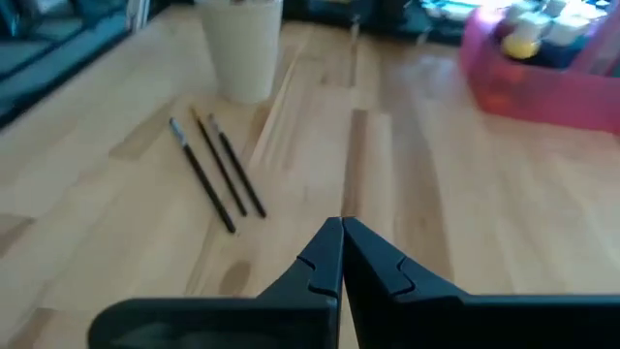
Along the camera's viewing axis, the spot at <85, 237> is 8.8 in out.
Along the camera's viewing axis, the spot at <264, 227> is 9.5 in out.
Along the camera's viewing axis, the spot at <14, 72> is 13.8 in out.
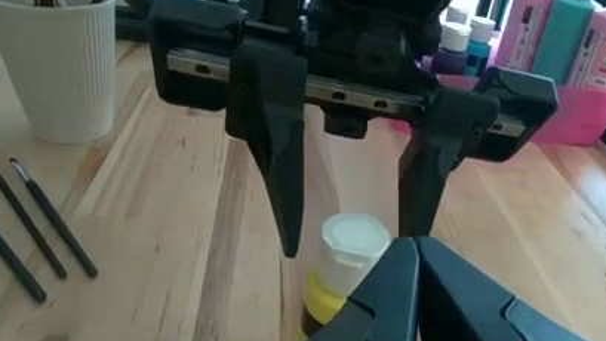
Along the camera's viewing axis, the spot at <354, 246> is 7.0 in out.
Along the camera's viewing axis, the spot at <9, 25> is 13.9 in out.
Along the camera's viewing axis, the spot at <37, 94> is 15.1 in out.
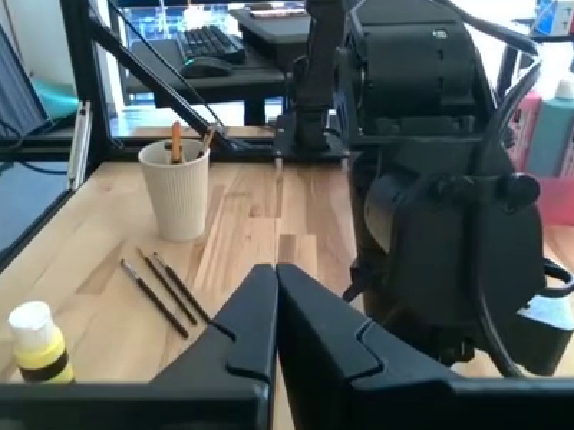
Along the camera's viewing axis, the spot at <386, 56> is 9.6 in out.
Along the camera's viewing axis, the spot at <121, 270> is 20.3 in out.
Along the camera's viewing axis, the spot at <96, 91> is 28.1 in out.
